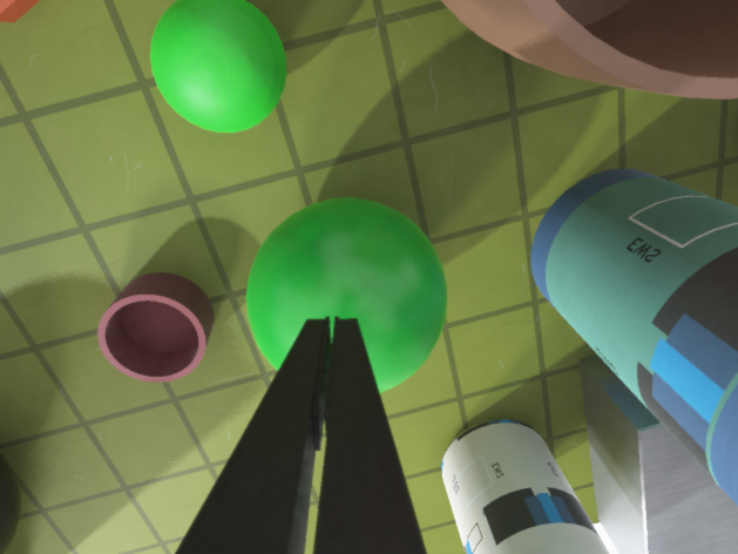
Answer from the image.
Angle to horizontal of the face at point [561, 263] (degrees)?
90

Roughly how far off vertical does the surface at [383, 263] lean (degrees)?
41

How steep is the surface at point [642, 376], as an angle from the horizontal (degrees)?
90

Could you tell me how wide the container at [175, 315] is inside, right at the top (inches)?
1.3

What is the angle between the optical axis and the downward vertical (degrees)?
25

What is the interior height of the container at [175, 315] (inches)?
0.7

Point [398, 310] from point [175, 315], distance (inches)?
4.1

